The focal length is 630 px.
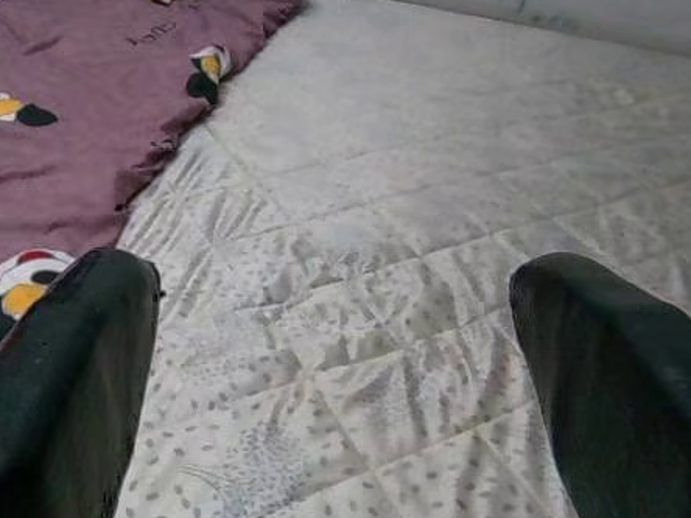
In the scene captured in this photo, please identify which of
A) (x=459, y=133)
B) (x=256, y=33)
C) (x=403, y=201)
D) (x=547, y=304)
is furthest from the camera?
(x=256, y=33)

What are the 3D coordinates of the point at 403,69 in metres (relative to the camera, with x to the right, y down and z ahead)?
(0.094, -0.310, 1.034)

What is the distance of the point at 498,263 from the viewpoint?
0.687 m

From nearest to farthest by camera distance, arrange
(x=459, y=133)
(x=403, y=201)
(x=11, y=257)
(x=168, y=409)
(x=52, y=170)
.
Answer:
(x=168, y=409), (x=11, y=257), (x=52, y=170), (x=403, y=201), (x=459, y=133)

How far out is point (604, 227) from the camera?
768mm

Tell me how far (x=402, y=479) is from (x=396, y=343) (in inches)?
5.26

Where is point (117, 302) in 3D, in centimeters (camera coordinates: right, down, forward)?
(-2.9, 0.6, 7.8)

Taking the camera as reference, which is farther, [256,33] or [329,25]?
[329,25]

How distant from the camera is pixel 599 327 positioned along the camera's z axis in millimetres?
80

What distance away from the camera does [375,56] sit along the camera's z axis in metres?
1.059

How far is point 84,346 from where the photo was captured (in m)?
0.068

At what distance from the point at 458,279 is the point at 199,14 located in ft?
2.183

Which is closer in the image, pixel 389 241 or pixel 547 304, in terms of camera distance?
pixel 547 304

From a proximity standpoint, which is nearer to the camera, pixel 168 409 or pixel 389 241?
pixel 168 409

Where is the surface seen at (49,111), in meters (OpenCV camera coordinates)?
(-0.373, -0.186, 0.759)

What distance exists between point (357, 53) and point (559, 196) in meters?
0.444

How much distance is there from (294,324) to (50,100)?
47.0 centimetres

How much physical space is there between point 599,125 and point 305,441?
71.8 cm

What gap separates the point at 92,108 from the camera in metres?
0.772

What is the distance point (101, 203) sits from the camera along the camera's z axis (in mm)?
630

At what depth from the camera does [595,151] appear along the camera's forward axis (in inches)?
35.66

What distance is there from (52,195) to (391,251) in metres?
0.357

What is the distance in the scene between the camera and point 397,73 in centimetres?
102.1
